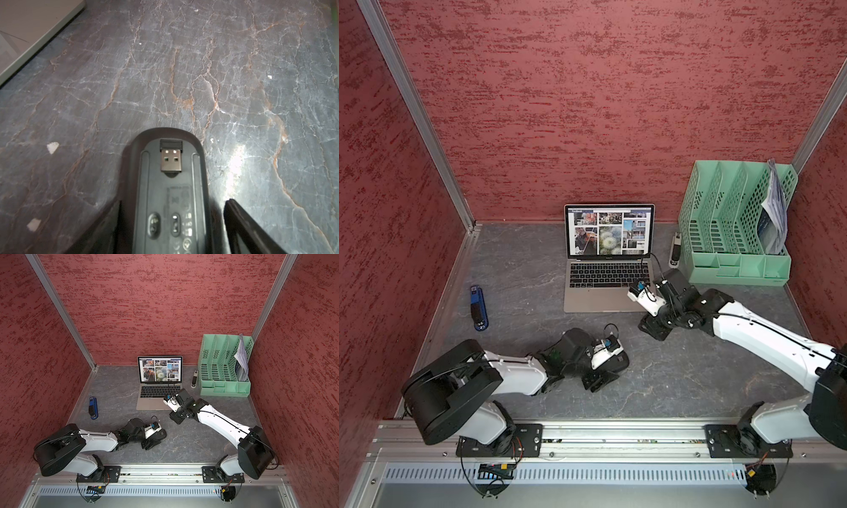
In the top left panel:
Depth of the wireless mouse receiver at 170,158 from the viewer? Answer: 90 mm
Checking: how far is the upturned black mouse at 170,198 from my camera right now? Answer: 82 mm
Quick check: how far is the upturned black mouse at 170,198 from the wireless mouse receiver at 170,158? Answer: 21 mm
